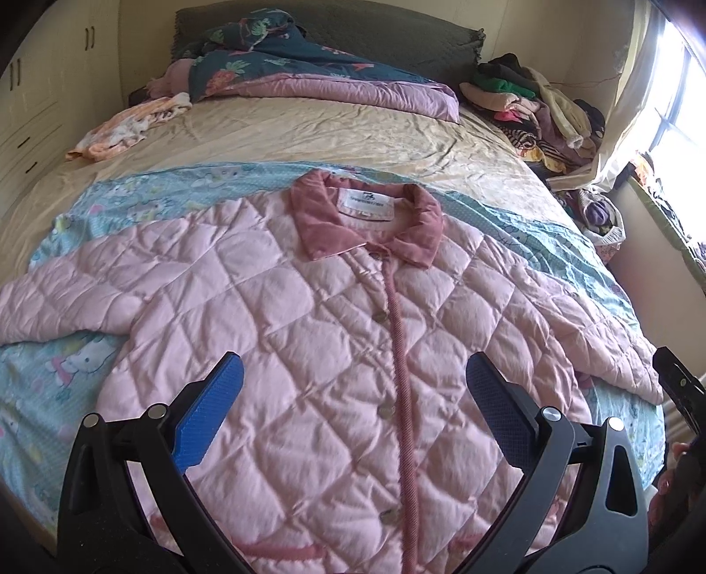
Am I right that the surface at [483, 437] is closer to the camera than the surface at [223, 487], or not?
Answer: no
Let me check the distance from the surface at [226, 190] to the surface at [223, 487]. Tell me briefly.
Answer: My estimate is 43.9 cm.
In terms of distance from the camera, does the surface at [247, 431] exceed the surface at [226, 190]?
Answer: no
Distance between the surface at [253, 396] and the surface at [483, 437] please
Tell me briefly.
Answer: 21.4 cm or so.
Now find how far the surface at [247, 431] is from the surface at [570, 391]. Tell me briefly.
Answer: Best guess: 36.5 cm.
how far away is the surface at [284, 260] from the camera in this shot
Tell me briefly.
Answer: Estimated at 32.0 cm.
